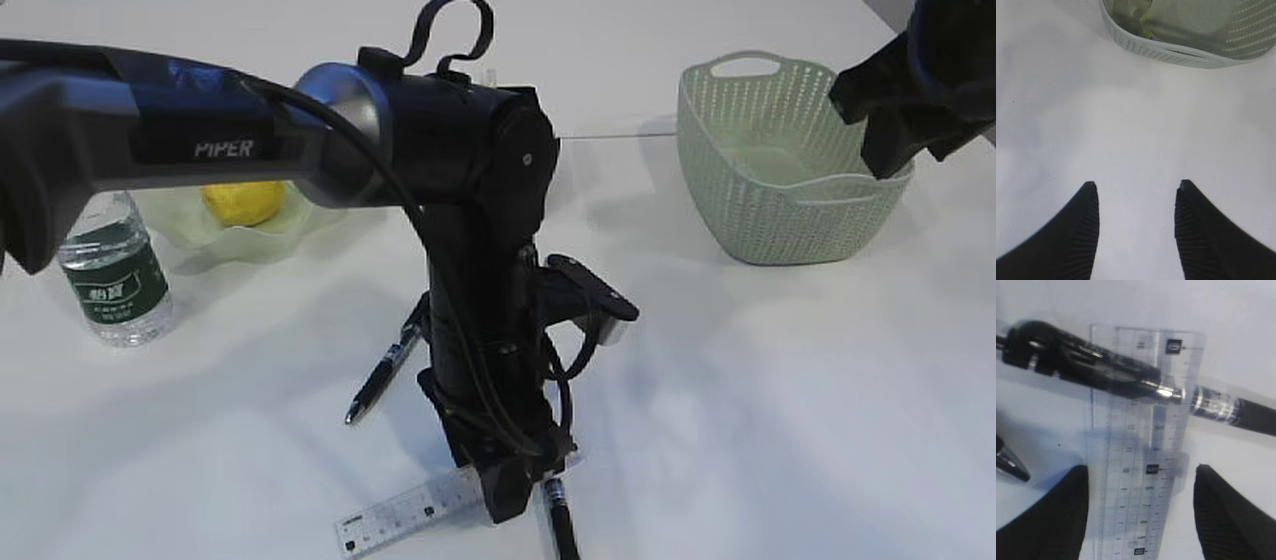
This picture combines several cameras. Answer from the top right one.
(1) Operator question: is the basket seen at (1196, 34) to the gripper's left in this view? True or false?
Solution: False
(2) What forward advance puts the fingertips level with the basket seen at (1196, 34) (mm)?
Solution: 231
